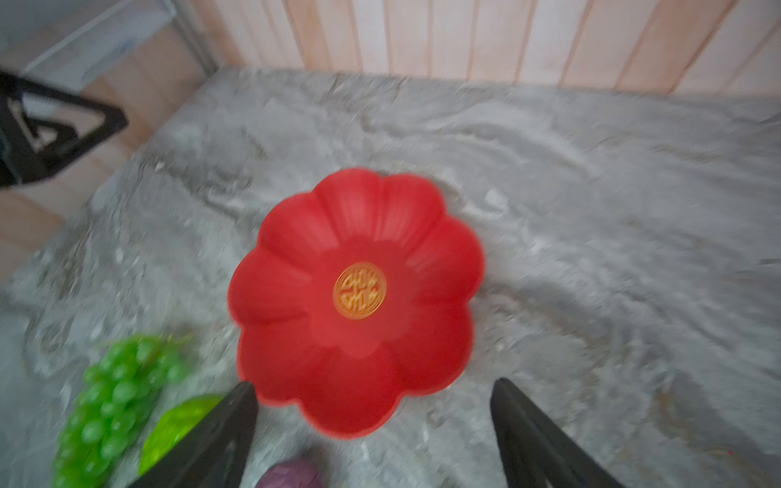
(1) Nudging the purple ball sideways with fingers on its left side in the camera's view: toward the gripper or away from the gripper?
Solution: toward the gripper
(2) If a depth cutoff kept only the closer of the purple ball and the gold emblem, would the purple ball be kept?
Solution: yes
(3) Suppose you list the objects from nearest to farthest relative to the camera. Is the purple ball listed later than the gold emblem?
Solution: no
